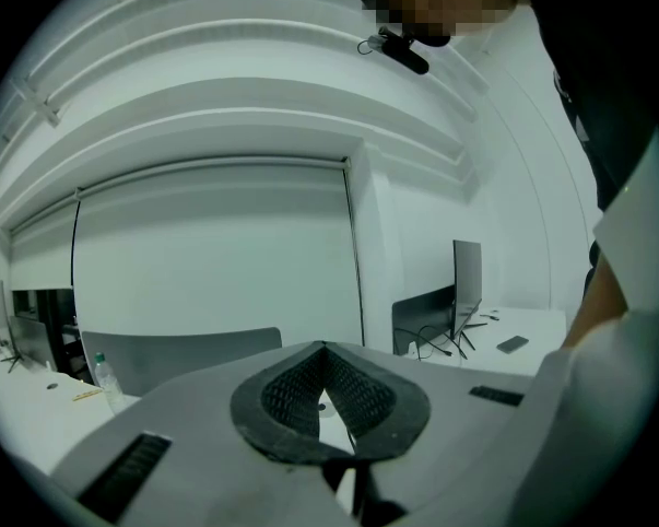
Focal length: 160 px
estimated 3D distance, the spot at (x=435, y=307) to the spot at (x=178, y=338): 102.0cm
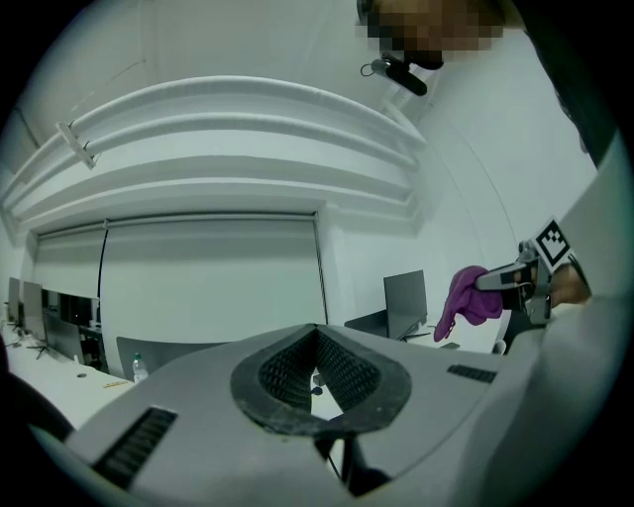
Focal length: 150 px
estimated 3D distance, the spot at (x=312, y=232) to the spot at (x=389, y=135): 86.0cm
